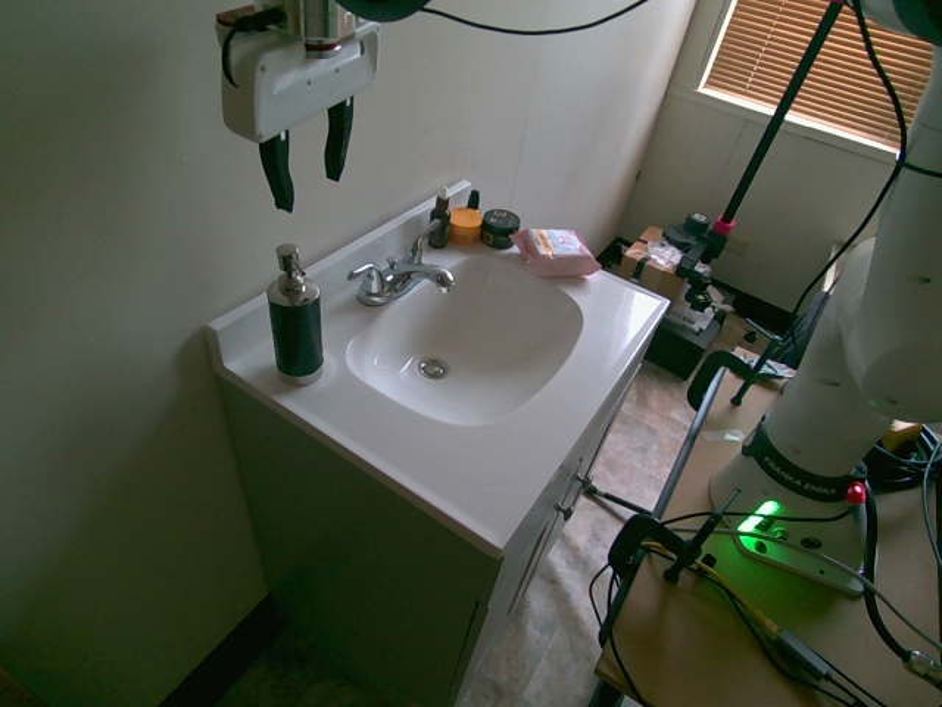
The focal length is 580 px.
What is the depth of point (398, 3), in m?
0.404
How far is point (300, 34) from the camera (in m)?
0.502
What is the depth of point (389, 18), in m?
0.419
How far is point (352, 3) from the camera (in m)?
0.406
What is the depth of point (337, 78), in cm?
58.4
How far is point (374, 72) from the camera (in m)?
0.635
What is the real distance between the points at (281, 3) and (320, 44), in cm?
4.8
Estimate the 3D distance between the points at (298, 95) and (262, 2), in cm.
7.7
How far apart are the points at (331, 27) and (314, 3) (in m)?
0.024
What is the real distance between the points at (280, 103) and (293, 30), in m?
0.062
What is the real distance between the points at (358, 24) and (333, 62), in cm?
4.6
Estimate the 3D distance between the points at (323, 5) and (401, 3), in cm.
12.6
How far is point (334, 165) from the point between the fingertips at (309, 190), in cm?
4.4
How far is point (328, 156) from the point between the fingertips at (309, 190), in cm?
4.7
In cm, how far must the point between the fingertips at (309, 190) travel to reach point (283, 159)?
8.2
